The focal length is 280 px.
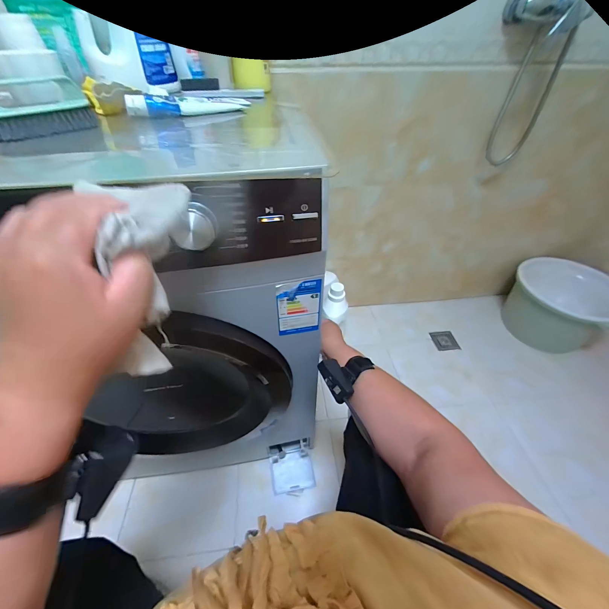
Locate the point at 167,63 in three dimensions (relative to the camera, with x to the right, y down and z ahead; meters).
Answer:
(-0.316, -0.557, 0.640)

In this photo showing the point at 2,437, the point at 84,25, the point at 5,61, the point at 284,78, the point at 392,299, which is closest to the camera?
the point at 2,437

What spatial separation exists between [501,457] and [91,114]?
4.952 feet

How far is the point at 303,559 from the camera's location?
24.6cm

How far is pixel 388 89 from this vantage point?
32.45 inches

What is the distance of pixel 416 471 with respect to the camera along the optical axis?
1.106 feet

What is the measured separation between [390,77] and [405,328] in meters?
0.978

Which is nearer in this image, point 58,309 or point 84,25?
point 58,309

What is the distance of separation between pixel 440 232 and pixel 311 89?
0.835m

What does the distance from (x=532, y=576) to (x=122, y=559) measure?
0.568 metres

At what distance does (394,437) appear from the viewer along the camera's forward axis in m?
0.380

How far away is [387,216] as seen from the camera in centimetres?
110.1

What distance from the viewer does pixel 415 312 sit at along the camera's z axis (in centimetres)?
135.3

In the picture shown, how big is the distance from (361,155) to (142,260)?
964 millimetres

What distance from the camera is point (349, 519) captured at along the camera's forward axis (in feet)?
0.934

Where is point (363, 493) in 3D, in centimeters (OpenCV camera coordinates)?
(9.2, 29.2, 42.9)

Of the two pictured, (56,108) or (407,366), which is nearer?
(56,108)

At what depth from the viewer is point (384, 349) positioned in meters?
1.249

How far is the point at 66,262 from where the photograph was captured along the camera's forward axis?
6.54 inches

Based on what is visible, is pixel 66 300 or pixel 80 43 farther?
pixel 80 43

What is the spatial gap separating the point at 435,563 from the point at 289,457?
71.8cm

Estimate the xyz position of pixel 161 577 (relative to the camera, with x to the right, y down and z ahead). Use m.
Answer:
(-0.366, 0.700, 0.710)

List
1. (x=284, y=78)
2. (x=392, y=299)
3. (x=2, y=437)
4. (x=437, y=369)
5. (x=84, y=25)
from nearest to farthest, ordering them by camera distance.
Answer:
(x=2, y=437) < (x=84, y=25) < (x=284, y=78) < (x=437, y=369) < (x=392, y=299)
